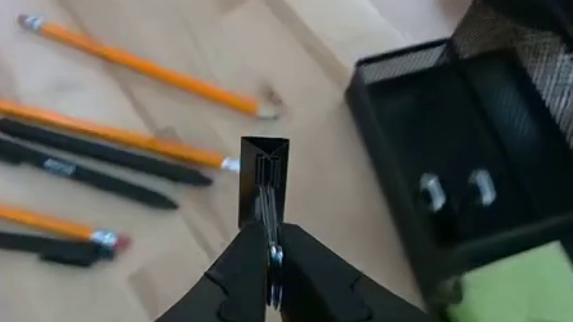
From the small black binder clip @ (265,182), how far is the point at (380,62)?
0.140 m
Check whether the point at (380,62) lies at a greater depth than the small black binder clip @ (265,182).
yes
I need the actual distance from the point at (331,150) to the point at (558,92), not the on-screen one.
0.139 m
